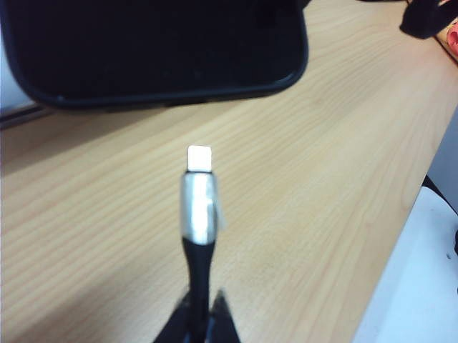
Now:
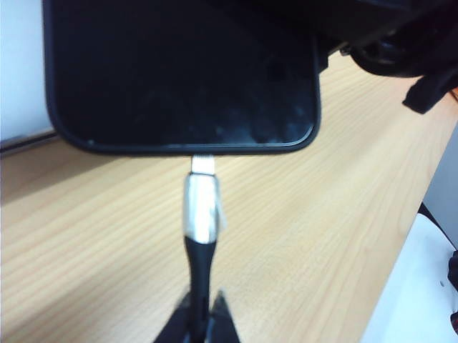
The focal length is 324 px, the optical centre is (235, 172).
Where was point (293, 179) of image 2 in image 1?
[290, 154]
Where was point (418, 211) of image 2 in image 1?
[422, 184]
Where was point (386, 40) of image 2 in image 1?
out of view
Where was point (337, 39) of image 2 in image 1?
moved
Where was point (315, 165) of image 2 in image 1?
[313, 139]
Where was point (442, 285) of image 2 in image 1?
[449, 258]
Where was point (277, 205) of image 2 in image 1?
[272, 181]
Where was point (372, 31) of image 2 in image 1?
moved
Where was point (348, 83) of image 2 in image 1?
[347, 55]
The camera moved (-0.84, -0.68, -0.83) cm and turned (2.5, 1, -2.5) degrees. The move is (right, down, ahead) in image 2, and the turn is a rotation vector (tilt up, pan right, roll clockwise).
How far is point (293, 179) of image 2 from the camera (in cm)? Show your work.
In image 1: (290, 154)
Lens distortion: small
With the camera's turn undone = (290, 154) rotated by (-2.5, -1, 2.5) degrees = (285, 170)
Disparity in y = 170 - 179 = -9 px, too small to triangulate
Estimated depth ≈ 25.5 cm
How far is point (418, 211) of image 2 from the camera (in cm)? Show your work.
In image 1: (422, 184)
Lens distortion: small
With the camera's turn undone = (422, 184) rotated by (-2.5, -1, 2.5) degrees = (414, 206)
Disparity in y = 206 - 211 = -5 px, too small to triangulate
Estimated depth ≈ 36.1 cm
